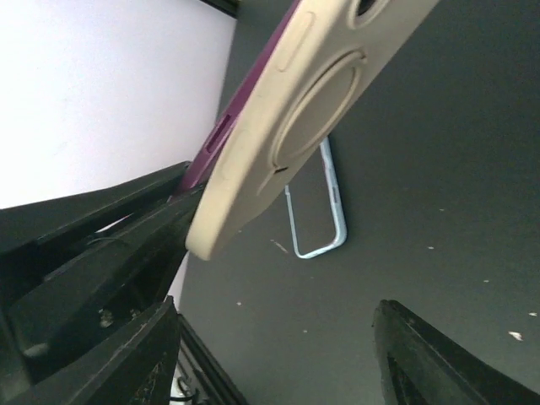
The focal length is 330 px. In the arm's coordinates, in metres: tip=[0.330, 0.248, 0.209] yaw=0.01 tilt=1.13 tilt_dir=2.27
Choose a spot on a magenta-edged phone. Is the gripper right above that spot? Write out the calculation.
Magenta-edged phone: pixel (199, 170)
Spot straight below the gripper: (536, 314)
Error right in the image ≈ -0.029 m
Error up in the image ≈ 0.054 m
Image right, in the arm's axes = (cos(yaw), sin(yaw)) = (cos(0.01), sin(0.01)) = (1.000, 0.010)
Image up, in the arm's axes = (-sin(yaw), cos(yaw)) = (-0.010, 1.000)
Move = error right × image right + error up × image up = -0.029 × (1.000, 0.010) + 0.054 × (-0.010, 1.000) = (-0.030, 0.054) m
Goal = tip + move = (0.330, 0.248) + (-0.030, 0.054) = (0.300, 0.302) m
Length of the move = √((-0.030)² + 0.054²) = 0.062 m
Lined up (within 0.02 m)? 0.062 ≥ 0.02, so no
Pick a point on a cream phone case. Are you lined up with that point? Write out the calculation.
Cream phone case: pixel (331, 52)
Spot straight below the gripper: (536, 314)
Error right in the image ≈ 0.025 m, ignoring height (the point only appears left of the landing spot because of the viewpoint)
Error up in the image ≈ 0.080 m
Image right, in the arm's axes = (cos(yaw), sin(yaw)) = (cos(0.01), sin(0.01)) = (1.000, 0.010)
Image up, in the arm's axes = (-sin(yaw), cos(yaw)) = (-0.010, 1.000)
Move = error right × image right + error up × image up = 0.025 × (1.000, 0.010) + 0.080 × (-0.010, 1.000) = (0.024, 0.080) m
Goal = tip + move = (0.330, 0.248) + (0.024, 0.080) = (0.354, 0.328) m
Length of the move = √(0.024² + 0.080²) = 0.084 m
Lined up (within 0.02 m)? 0.084 ≥ 0.02, so no
